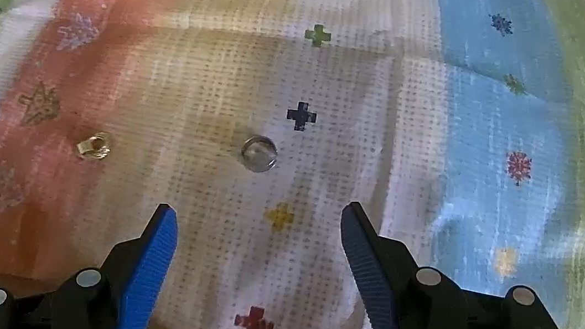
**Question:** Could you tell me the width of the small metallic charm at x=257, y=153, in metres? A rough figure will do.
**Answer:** Approx. 0.02 m.

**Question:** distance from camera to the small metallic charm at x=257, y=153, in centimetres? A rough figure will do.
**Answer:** Approx. 19 cm.

